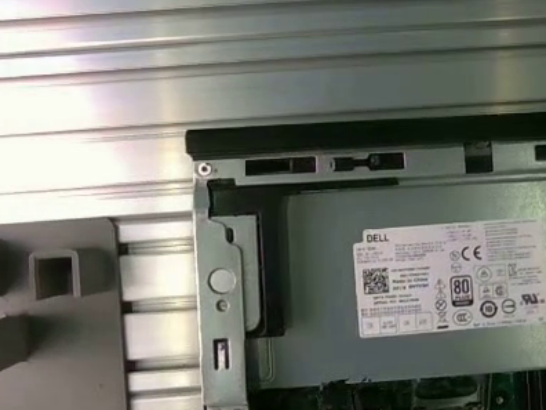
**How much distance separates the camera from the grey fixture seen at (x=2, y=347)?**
roughly 13.4 inches

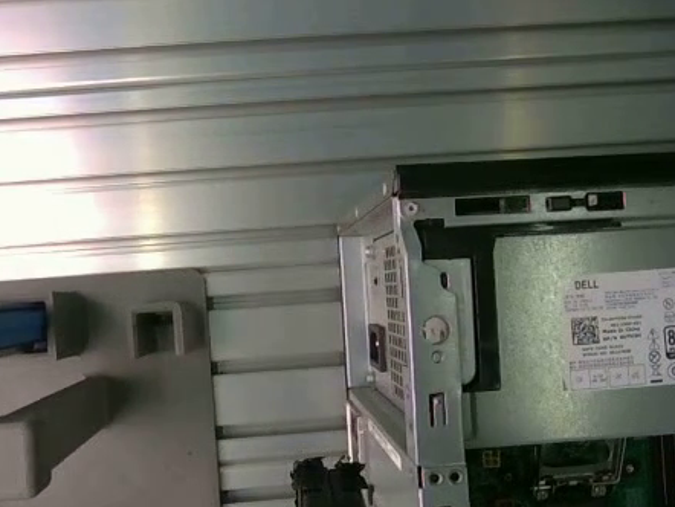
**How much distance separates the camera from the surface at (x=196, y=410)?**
roughly 14.0 inches

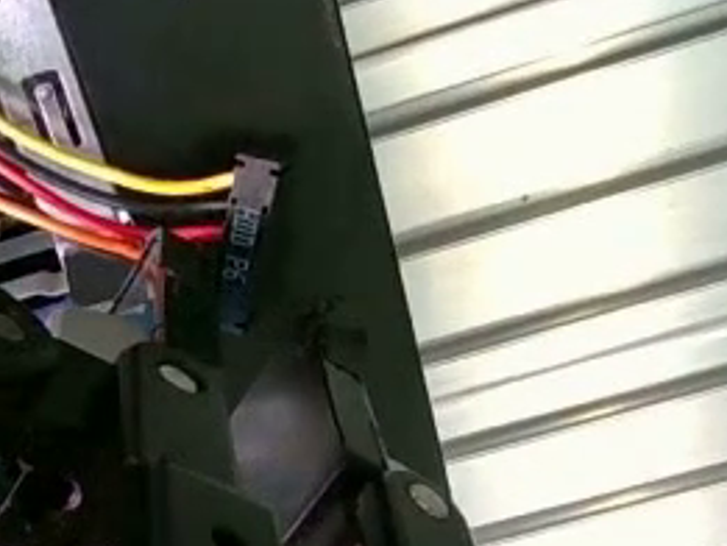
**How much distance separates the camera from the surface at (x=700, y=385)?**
roughly 15.5 inches

